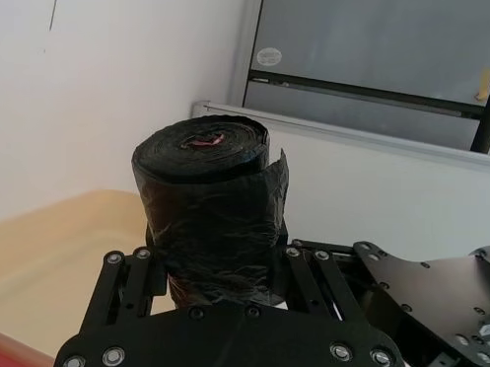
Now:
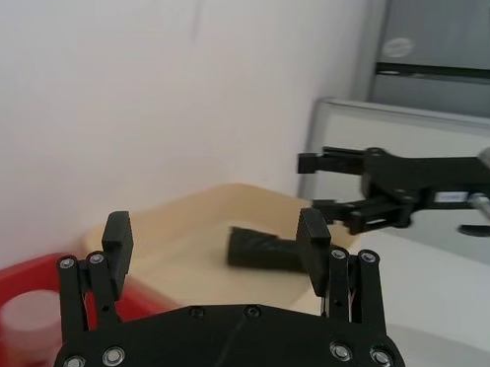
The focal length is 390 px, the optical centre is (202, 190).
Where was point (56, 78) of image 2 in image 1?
out of view
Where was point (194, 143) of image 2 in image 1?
[55, 146]
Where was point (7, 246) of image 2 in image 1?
out of view
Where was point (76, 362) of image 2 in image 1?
on the gripper
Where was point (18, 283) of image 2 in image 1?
out of view
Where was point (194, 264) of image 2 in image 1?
[58, 285]
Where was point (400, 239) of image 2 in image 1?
hidden
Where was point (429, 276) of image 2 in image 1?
hidden
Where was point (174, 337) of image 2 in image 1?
on the gripper
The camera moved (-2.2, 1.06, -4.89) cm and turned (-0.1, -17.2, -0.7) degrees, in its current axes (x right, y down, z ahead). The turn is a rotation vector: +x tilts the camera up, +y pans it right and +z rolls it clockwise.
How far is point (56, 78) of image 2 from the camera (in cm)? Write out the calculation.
Same point in image 1: out of view, so can't triangulate
Depth ≈ 37.9 cm
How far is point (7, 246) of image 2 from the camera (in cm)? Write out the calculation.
Same point in image 1: out of view, so can't triangulate
Depth ≈ 39.0 cm
